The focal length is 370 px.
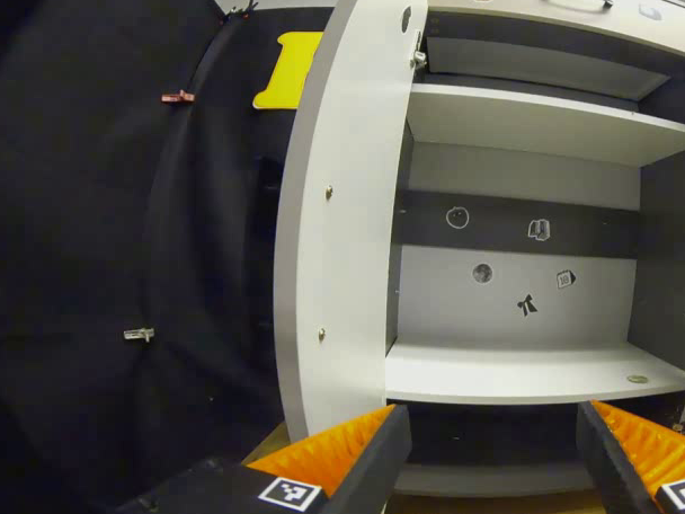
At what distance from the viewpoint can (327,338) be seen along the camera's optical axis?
246 millimetres

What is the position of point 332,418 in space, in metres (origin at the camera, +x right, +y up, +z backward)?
(-0.018, -0.132, -0.245)

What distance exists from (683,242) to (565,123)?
32.1cm

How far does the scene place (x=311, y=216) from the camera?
0.211 m

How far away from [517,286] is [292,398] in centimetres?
60.0

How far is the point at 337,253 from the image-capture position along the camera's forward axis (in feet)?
0.857

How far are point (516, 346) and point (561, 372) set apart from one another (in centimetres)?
16.4

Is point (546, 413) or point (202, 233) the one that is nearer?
point (546, 413)

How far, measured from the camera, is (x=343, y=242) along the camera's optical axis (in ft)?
0.897

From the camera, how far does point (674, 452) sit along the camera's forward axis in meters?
0.061

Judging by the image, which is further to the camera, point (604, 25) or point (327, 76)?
point (604, 25)

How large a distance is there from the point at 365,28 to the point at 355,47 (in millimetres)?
29

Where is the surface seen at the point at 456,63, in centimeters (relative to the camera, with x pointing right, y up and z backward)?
(19.3, 44.1, -60.3)

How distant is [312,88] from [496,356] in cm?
58.4

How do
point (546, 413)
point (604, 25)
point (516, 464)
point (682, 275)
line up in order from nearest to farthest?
point (604, 25)
point (682, 275)
point (516, 464)
point (546, 413)

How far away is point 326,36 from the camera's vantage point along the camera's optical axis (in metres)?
0.194

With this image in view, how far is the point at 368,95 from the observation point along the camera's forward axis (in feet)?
0.912

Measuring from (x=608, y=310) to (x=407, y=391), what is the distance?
0.506 m

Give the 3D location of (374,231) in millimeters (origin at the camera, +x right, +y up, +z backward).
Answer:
(33, 29, -371)

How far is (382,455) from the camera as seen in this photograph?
4.58 inches

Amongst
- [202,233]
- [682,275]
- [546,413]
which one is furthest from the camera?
[202,233]

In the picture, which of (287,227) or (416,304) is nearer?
(287,227)

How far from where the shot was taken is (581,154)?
0.580 metres
